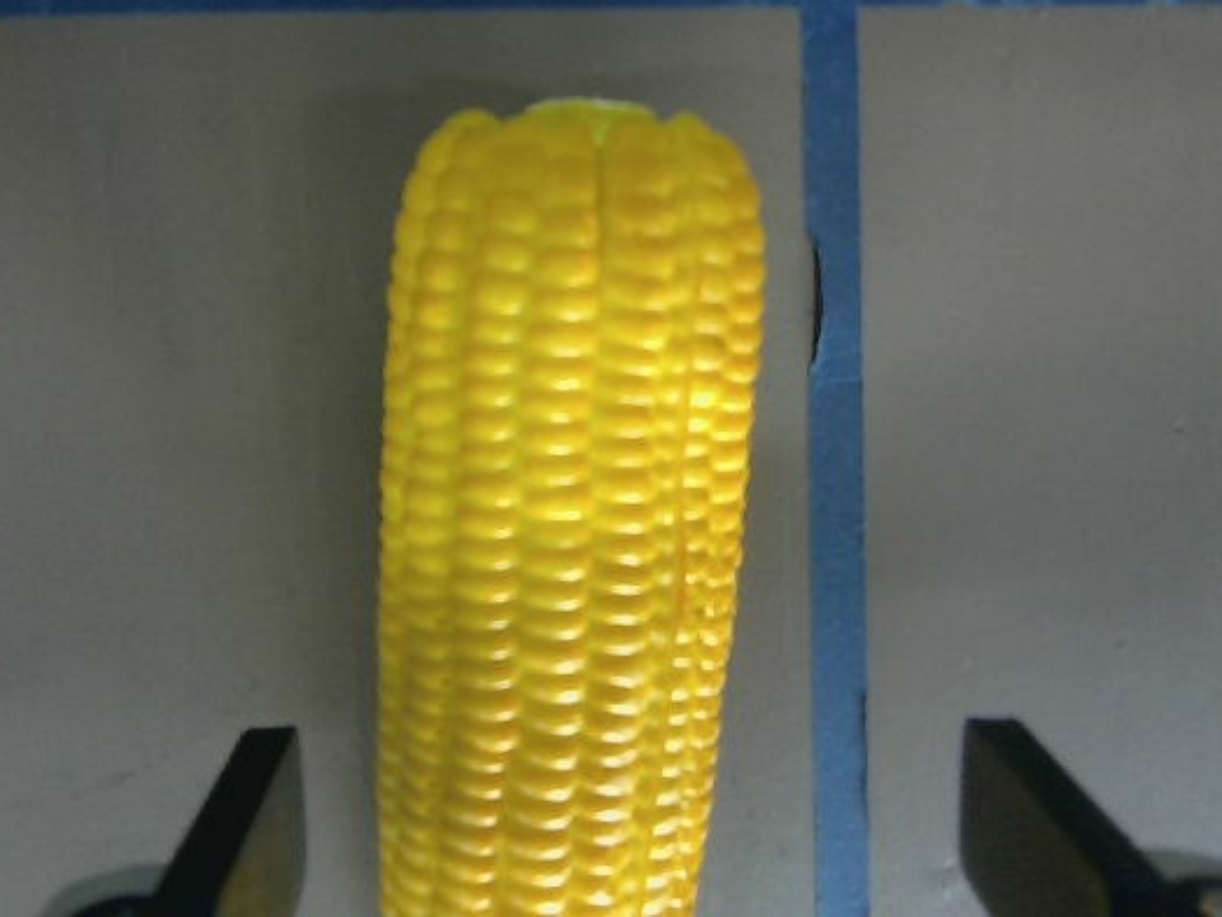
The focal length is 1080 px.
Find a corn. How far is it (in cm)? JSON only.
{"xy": [581, 257], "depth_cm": 12.7}
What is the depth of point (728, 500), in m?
0.140
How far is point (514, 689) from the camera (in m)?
0.133
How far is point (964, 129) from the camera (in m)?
0.180
